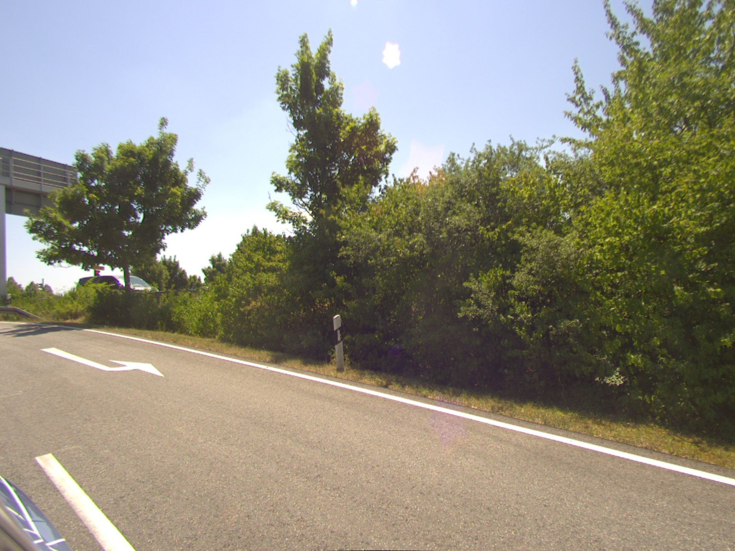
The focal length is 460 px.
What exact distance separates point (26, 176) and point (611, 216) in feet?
102

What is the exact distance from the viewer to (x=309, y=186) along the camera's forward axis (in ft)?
43.9

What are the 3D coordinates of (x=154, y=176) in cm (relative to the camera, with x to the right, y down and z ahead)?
(-843, -383, 1844)

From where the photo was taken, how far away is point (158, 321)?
53.1 feet

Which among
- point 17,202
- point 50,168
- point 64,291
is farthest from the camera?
point 50,168

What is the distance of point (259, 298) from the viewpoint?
34.8 ft

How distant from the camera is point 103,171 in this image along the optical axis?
58.2 feet

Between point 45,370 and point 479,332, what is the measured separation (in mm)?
7446

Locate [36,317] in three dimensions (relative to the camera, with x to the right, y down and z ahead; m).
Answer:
(-15.31, 1.86, 21.76)

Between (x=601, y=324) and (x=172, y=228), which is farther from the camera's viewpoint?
(x=172, y=228)

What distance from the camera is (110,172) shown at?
17.6m

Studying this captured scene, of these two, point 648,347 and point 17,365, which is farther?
point 17,365

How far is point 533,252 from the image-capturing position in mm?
7112

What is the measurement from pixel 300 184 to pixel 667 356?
10138mm

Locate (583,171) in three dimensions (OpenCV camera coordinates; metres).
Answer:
(4.06, -1.89, 8.47)

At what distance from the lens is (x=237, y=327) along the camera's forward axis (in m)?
12.5

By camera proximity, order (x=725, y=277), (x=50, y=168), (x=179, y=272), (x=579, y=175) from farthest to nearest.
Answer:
(x=179, y=272) > (x=50, y=168) > (x=579, y=175) > (x=725, y=277)

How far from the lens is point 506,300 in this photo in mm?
6779

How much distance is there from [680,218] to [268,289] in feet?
26.9

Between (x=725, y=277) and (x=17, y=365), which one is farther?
(x=17, y=365)

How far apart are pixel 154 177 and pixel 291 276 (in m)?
11.4

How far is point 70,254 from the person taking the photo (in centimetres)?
1818

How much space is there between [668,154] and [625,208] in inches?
71.5
